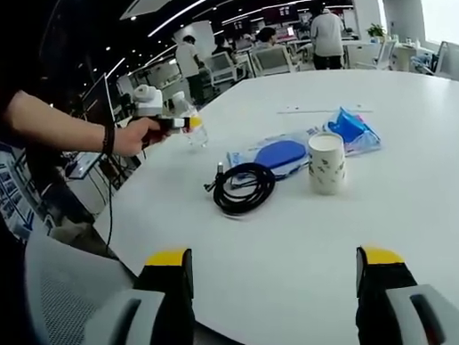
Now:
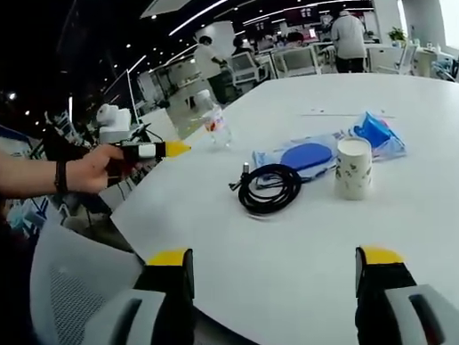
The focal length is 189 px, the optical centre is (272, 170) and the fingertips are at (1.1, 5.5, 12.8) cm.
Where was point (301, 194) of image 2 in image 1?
[275, 192]
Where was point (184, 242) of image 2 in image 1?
[165, 246]
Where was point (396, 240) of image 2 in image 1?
[376, 235]
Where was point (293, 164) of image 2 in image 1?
[267, 162]
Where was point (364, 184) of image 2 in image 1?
[337, 179]
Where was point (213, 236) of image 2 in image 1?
[191, 238]
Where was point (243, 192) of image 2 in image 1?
[218, 192]
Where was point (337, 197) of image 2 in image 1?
[311, 193]
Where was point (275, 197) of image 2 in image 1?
[249, 196]
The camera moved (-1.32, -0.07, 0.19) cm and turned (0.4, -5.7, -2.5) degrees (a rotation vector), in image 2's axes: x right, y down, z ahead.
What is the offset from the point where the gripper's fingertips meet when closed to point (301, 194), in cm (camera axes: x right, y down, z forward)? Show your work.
Match in image 1: (275, 192)
Lens distortion: small
Corrected for the turn = (275, 192) rotated by (-0.4, 5.7, 2.5) degrees = (293, 194)
Parallax in x = 293 - 301 = -8 px, too small to triangulate
Estimated depth ≈ 31.7 cm
Right of the camera = (x - centre x) · depth / focal length = (301 - 272) · 31.7 / 189 = 4.9 cm
Down from the camera = (y - centre y) · depth / focal length = (194 - 170) · 31.7 / 189 = 4.0 cm
From the fingertips = (right, down, depth) - fingertips = (4.9, 4.0, 31.7) - (1.1, 5.5, 12.8) = (3.8, -1.5, 18.9) cm
If I closed now, would that point be between the fingertips? no
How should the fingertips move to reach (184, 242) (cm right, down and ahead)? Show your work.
Match in image 1: (165, 246)
Lens distortion: too large to triangulate
Estimated depth ≈ 29.2 cm
Right of the camera ≈ -15.7 cm
Down from the camera ≈ 12.9 cm
From the fingertips = (right, down, depth) - fingertips = (-15.7, 12.9, 29.2) - (1.1, 5.5, 12.8) = (-16.8, 7.4, 16.4) cm
If I closed now, would that point be between the fingertips? no
